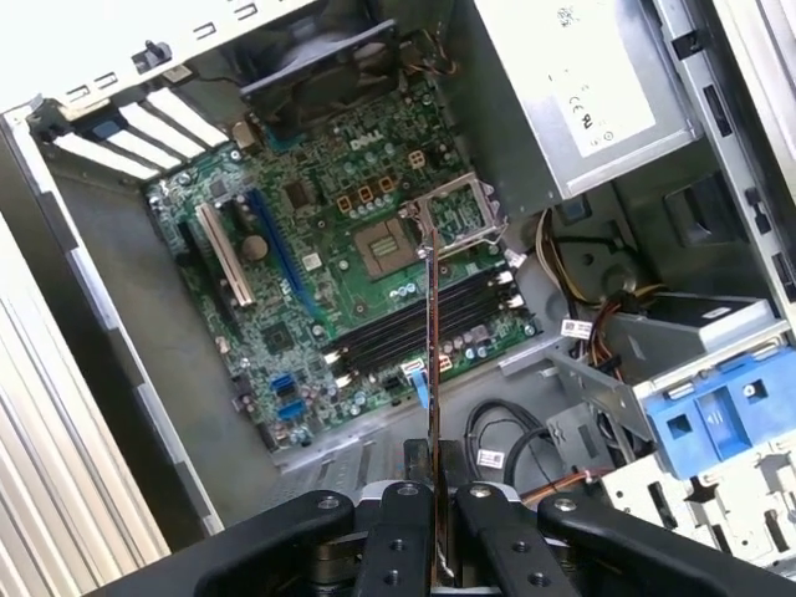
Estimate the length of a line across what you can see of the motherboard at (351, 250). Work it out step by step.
True size: about 24.6 cm
Opposite edges: (203, 314), (490, 191)
Size in pixels = sqrt((490 - 203)^2 + (314 - 191)^2) = 312 px
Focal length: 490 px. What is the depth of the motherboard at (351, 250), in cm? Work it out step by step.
Depth = focal length * true size / size in pixels = 490 * 24.6 / 312 = 38.6 cm
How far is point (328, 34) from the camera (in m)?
0.25
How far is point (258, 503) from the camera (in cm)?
35.3
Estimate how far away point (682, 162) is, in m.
0.29
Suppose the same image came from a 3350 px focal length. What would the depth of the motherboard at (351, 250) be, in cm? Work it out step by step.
Depth = focal length * true size / size in pixels = 3350 * 24.6 / 312 = 264.1 cm
